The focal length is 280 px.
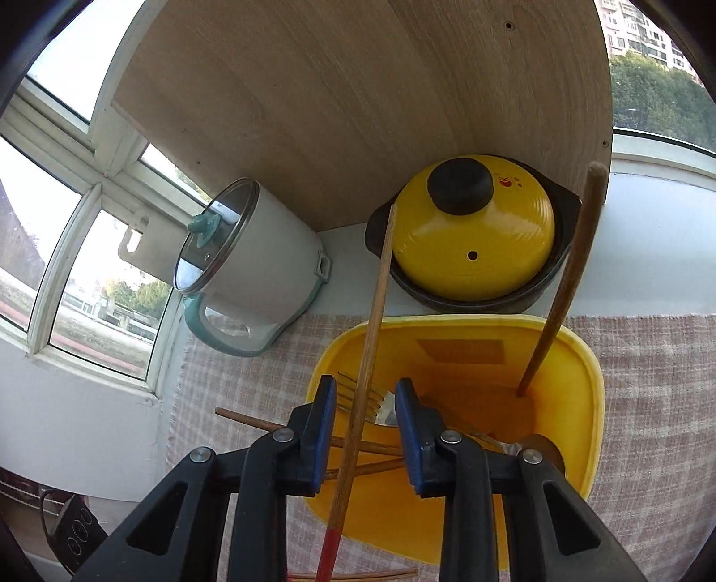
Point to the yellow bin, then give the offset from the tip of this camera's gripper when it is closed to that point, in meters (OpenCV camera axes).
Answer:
[577,358], offset (0.090, -0.017, -0.041)

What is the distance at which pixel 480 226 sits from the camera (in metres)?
0.176

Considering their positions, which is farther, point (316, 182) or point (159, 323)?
point (159, 323)

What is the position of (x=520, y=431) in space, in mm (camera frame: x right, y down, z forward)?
(137, 104, 192)

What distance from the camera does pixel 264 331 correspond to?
0.350 meters

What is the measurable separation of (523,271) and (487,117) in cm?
15.3

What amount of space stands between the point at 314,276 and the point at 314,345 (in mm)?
88

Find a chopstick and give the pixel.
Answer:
(374,331)

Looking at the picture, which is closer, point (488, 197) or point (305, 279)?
point (488, 197)

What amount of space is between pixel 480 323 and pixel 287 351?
11.43 inches

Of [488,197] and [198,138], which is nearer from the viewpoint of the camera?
[488,197]

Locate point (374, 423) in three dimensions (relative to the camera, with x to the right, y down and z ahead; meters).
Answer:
(0.009, 0.072, 0.168)

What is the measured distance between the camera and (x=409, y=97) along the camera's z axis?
19.4 centimetres

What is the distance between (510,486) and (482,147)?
0.921 ft

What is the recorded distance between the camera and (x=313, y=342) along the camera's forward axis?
341mm

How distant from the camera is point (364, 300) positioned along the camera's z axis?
1.077 ft

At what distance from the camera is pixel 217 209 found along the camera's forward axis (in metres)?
0.314

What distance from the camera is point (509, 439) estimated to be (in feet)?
0.638

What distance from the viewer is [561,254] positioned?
0.159 metres
